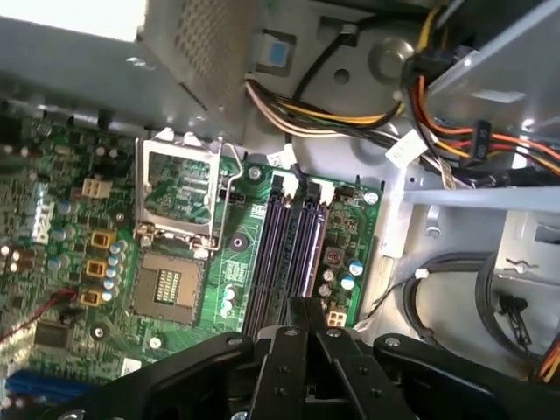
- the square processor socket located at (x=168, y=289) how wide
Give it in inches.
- Something like 1.6 inches.
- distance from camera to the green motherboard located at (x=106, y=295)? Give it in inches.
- 8.1 inches.
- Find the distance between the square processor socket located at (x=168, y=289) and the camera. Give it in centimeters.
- About 21.4 centimeters from the camera.
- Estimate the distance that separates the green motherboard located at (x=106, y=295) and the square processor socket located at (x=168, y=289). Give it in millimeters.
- 36 millimeters or so.
